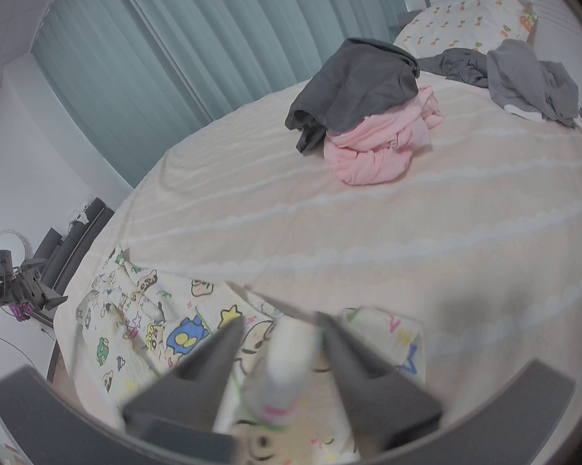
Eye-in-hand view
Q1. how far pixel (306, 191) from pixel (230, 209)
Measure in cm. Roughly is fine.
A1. 12 cm

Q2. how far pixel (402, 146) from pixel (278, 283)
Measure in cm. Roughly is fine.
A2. 20 cm

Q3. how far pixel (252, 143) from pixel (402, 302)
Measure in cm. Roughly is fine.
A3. 46 cm

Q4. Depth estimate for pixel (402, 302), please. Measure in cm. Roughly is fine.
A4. 12 cm

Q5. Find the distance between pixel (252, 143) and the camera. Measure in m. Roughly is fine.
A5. 0.44 m

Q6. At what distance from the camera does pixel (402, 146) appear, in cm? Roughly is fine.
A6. 18 cm

